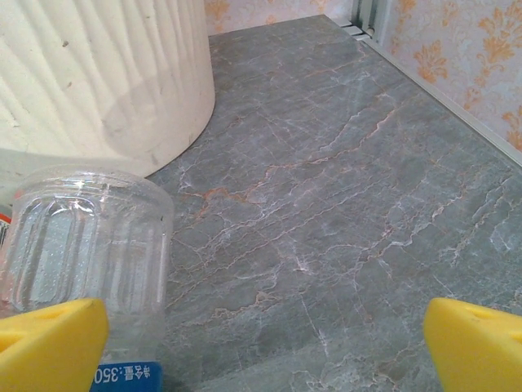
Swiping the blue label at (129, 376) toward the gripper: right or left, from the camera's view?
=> Right.
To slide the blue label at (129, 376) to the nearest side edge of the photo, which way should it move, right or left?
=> Left.
